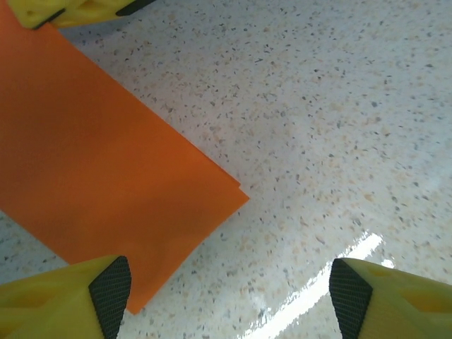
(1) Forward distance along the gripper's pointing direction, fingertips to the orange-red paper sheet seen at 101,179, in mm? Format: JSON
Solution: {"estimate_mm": 60}
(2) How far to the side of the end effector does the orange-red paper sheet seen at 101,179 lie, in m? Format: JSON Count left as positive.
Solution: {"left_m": 0.070}
